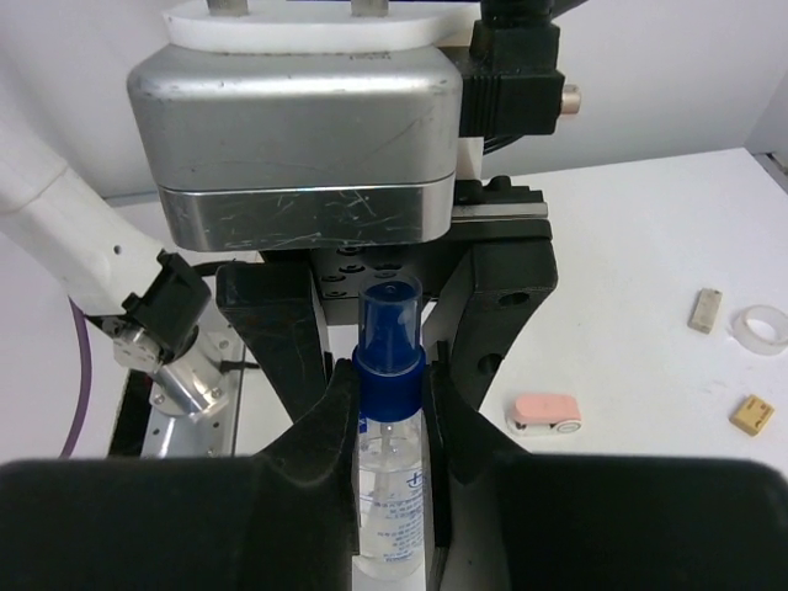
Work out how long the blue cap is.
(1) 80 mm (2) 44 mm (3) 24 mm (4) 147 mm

2

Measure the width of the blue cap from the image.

18 mm

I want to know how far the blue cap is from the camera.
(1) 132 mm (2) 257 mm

1

